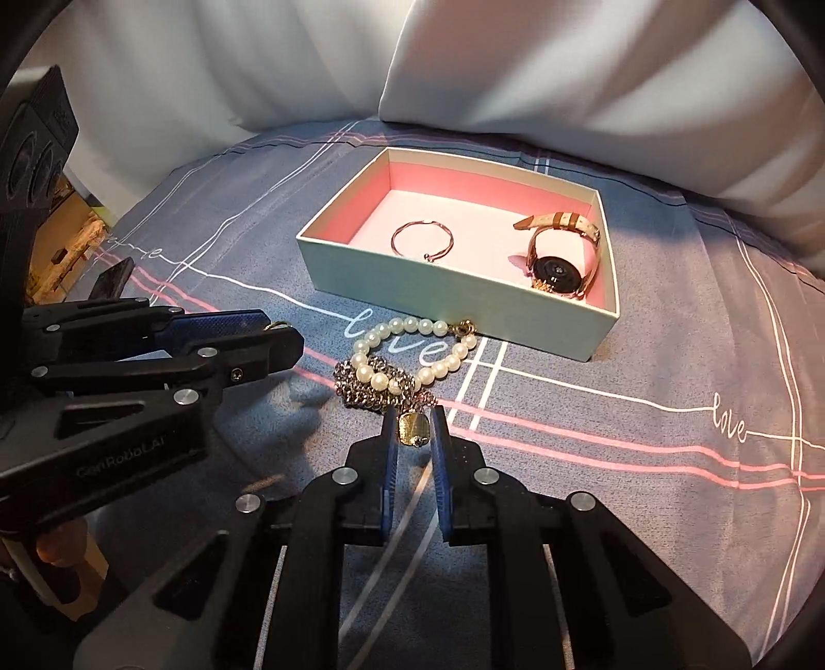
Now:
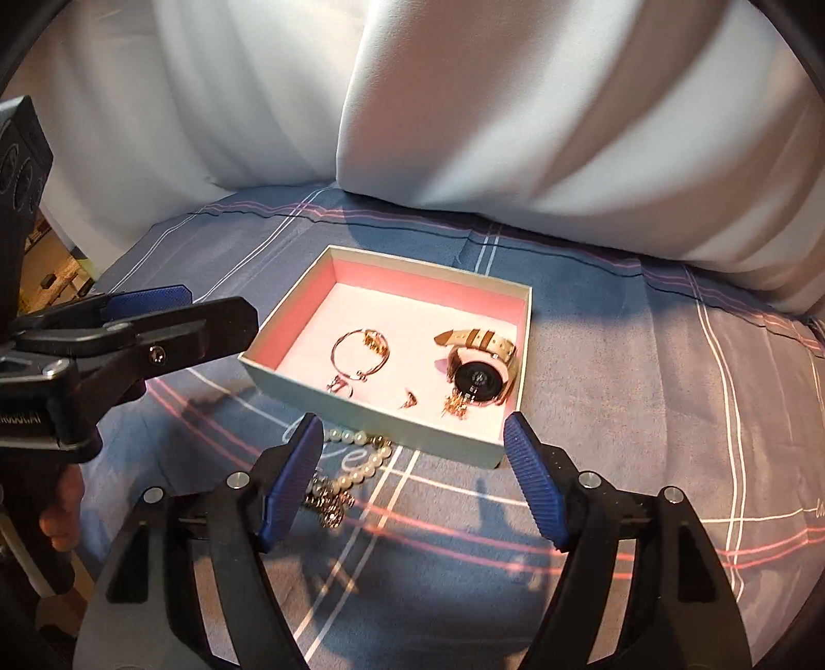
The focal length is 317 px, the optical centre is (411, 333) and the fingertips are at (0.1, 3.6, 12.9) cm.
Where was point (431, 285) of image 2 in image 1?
[495, 186]
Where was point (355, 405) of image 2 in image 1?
[436, 269]
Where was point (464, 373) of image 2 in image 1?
[543, 265]
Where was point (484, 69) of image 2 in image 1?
out of view
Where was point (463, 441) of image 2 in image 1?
[572, 311]
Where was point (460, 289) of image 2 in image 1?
[526, 191]
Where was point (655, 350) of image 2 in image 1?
[710, 267]
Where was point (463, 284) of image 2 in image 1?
[529, 185]
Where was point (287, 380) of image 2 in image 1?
[351, 249]
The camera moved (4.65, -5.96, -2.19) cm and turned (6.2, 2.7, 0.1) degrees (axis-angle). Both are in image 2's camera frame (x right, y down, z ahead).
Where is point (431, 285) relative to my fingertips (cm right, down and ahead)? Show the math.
Match in image 1: (495, 186)
Lens distortion: too large to triangulate
Estimated depth: about 29.8 cm
Right of the camera = (x - centre x) * depth / focal length = (431 - 411) * 29.8 / 317 = 1.9 cm
Down from the camera = (y - centre y) * depth / focal length = (285 - 333) * 29.8 / 317 = -4.5 cm
Offset = (right, down, depth) - fingertips = (1.9, -4.5, 29.8) - (0.1, 3.6, 12.9) = (1.8, -8.1, 16.9) cm
Between the fingers? no
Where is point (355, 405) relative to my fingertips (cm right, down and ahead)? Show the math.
Match in image 1: (436, 269)
Lens distortion: small
With the camera's turn undone = (436, 269) rotated by (-6.2, -2.7, -0.1) degrees = (421, 304)
Shift in y = 304 - 405 = -101 px
Pixels from centre = 304 - 333 = -29 px
Depth = (focal length * move down - pixels from centre * move ahead) / shift = (317 * (-5.96) - (-29) * (-2.19)) / (-101) = (-1889.32 - 63.51) / (-101) = -1952.83 / (-101) = 19.3 cm
Right of the camera: about -3.6 cm
Down from the camera: about 4.6 cm
Offset = (right, down, depth) - fingertips = (-3.6, 4.6, 19.3) - (0.1, 3.6, 12.9) = (-3.7, 1.0, 6.4) cm
Between the fingers? no
